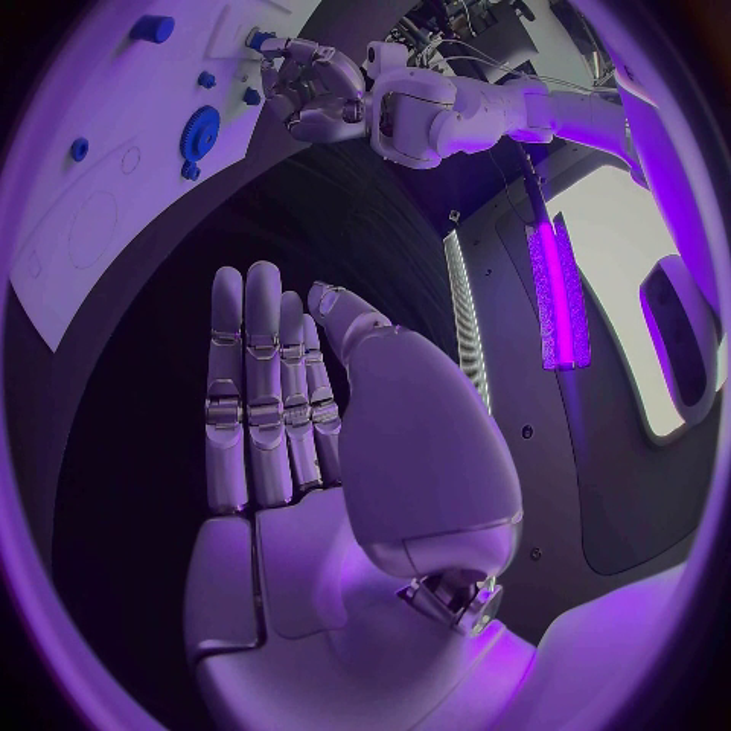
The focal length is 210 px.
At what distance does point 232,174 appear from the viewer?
28.1cm

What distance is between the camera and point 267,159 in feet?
1.214

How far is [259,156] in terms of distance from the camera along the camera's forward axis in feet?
1.074

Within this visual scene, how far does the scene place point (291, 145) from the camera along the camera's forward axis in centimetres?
43.5

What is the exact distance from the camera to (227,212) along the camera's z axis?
0.323 metres

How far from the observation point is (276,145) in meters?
0.359

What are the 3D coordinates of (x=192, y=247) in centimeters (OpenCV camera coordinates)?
(-29.6, -16.5, 26.3)

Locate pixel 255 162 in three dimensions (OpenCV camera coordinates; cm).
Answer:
(-23.3, -35.7, 32.9)

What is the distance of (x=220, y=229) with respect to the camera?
308mm

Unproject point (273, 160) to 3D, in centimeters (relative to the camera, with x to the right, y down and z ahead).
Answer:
(-23.0, -42.9, 40.5)

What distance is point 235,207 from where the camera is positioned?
339mm

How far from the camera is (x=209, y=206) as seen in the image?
0.910 feet
